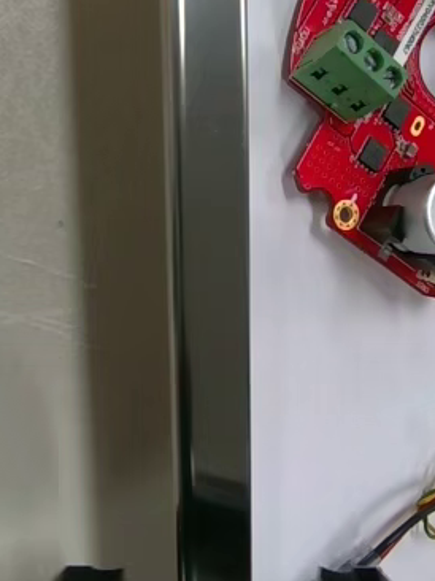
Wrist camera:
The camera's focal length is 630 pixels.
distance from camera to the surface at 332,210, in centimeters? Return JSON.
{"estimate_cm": 12.7}
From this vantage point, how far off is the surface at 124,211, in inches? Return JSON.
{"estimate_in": 4.5}
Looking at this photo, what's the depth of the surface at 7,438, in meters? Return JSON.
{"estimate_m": 0.112}
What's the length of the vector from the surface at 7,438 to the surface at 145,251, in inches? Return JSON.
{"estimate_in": 1.6}
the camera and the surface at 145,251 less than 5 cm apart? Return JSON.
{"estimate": false}
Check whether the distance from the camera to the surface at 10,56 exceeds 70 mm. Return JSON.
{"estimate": true}
